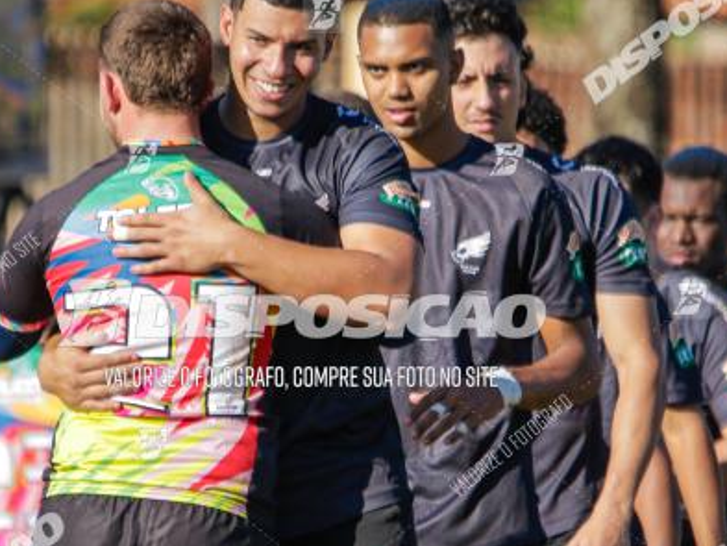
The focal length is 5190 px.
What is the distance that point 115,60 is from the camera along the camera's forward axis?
12.8 meters

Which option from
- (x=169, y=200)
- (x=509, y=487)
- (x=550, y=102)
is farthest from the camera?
(x=550, y=102)

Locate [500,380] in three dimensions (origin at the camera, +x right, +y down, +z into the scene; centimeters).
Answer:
(38, 30, 1450)

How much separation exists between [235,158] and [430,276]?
124 cm

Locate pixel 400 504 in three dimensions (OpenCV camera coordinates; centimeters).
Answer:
(10, 61, 1375)

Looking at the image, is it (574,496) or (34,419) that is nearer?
(574,496)

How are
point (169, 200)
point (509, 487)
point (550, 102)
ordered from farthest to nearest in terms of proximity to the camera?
point (550, 102) > point (509, 487) > point (169, 200)

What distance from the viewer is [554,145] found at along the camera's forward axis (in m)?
17.9

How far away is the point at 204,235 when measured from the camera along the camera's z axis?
40.7 feet

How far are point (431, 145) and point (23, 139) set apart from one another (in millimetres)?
20639

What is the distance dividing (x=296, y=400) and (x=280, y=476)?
0.91 ft

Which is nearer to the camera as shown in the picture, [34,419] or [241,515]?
[241,515]

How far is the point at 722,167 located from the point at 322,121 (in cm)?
361

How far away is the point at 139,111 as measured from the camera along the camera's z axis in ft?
42.1

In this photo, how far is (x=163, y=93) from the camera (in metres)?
12.8

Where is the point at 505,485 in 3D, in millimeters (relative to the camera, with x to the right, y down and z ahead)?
(410, 613, 14942)

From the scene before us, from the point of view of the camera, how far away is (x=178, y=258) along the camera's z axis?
489 inches

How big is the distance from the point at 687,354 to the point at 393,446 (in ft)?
8.73

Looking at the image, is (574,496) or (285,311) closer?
(285,311)

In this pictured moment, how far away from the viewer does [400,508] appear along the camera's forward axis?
1374cm

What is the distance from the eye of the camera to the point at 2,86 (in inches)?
1373

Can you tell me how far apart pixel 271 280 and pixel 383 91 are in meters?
2.23

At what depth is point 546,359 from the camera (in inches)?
580
